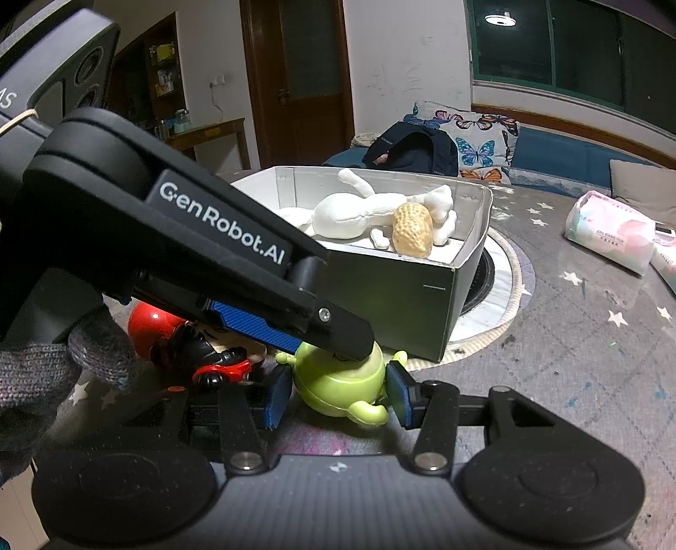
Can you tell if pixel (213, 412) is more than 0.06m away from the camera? Yes.
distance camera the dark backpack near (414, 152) 1.223m.
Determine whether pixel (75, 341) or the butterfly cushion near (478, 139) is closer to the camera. Pixel (75, 341).
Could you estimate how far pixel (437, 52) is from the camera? 1.436m.
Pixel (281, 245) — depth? 0.079m.
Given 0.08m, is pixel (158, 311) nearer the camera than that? No.
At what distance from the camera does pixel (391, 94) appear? 1.718m.
